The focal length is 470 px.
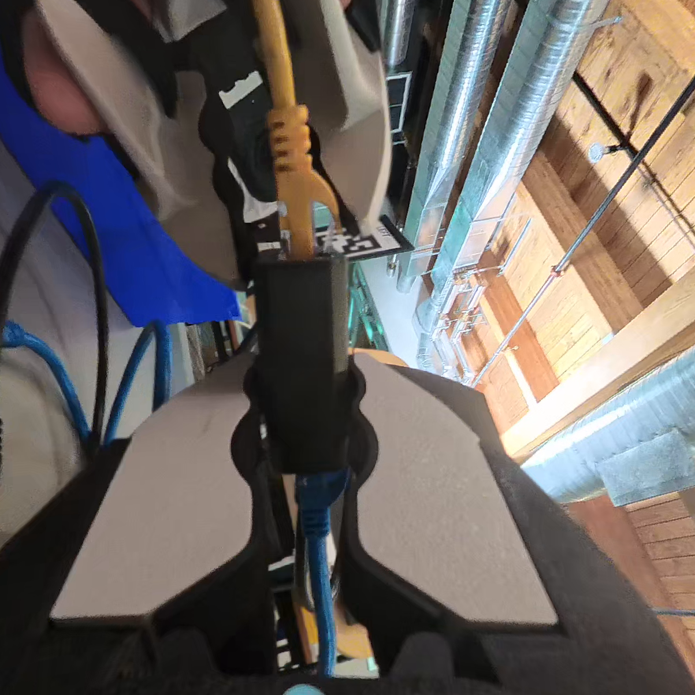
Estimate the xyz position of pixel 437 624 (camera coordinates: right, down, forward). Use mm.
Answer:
(12, 38, 61)

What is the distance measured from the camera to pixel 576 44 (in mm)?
3078

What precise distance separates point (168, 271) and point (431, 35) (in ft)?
18.077

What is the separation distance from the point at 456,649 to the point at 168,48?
6.84 inches

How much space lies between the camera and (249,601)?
0.225 feet

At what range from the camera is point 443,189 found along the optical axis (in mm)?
4882

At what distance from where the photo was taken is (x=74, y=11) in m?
0.109

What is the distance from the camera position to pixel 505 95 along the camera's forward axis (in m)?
3.534

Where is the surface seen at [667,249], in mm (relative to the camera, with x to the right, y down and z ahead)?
(2016, -592, 3251)

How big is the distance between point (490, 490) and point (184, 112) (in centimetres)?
13.4

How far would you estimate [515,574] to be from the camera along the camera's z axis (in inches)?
2.65

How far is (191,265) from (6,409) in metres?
0.209

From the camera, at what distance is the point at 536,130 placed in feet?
11.690

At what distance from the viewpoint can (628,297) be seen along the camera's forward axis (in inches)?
140.24

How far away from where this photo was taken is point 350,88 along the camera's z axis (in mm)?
115

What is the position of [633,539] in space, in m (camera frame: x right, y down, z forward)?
(2.329, 1.611, 3.908)

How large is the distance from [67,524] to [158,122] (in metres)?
0.108
